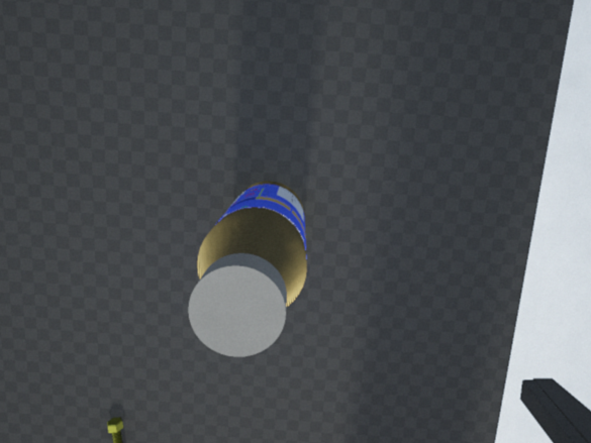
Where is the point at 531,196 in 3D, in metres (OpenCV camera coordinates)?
(0.145, -0.016, 0.271)

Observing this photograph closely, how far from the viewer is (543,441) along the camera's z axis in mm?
998

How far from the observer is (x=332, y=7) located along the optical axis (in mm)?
248

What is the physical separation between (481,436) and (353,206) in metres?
0.186

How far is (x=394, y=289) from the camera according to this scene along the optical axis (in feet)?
0.934

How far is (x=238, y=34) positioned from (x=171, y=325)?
18.7 cm

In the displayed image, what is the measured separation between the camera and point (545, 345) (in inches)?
37.29

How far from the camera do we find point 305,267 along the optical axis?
0.177 m

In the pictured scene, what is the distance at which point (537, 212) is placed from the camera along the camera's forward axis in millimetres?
884

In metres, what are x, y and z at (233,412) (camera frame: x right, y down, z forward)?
(-0.042, 0.131, 0.306)

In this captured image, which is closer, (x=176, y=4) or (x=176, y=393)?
(x=176, y=4)

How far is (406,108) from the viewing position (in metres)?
0.260

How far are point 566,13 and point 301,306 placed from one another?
0.231 m

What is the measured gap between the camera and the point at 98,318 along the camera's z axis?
0.956 feet

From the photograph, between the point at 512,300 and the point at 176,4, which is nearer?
the point at 176,4

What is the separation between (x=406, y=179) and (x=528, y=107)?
0.267 ft
